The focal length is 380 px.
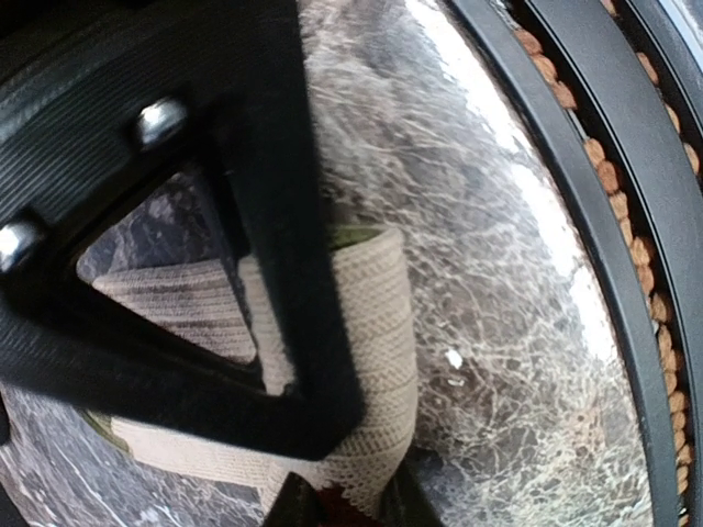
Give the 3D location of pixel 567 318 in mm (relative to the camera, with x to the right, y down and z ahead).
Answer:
(56, 13, 82)

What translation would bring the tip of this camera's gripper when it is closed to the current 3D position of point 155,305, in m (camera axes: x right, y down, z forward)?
(-0.060, -0.042, 0.013)

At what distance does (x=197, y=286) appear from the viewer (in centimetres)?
10.2

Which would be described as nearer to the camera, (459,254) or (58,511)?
(459,254)

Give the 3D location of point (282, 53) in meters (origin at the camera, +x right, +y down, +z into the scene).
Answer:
(-0.007, -0.026, 0.041)

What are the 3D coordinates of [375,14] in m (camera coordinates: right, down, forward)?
(0.008, -0.064, 0.082)

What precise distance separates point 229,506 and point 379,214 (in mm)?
117

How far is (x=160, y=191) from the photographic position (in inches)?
4.04

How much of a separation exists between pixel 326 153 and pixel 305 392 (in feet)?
0.187

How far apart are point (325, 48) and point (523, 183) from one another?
0.059 meters

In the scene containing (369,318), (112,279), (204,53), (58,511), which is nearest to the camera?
(204,53)

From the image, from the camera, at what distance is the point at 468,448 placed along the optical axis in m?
0.092

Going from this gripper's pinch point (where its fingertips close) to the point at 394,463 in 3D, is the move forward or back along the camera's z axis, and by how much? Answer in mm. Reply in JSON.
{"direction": "back", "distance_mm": 21}

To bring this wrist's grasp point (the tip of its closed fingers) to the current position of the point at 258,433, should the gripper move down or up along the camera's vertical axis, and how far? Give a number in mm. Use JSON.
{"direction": "up", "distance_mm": 26}

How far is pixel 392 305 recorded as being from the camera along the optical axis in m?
0.071

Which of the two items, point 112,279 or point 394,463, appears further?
point 112,279

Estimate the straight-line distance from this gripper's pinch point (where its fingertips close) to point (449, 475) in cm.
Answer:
3.0

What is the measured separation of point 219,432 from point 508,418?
74 mm

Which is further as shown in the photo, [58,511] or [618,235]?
[58,511]

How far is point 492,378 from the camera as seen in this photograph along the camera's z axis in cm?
8.8

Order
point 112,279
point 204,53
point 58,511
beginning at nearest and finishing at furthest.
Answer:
1. point 204,53
2. point 112,279
3. point 58,511

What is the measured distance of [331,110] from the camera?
88 millimetres

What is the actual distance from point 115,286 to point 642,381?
163mm

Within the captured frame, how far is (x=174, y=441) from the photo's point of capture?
0.113 metres

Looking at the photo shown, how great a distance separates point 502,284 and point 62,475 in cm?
23.8

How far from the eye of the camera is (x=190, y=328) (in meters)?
0.104

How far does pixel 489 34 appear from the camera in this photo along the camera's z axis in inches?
2.99
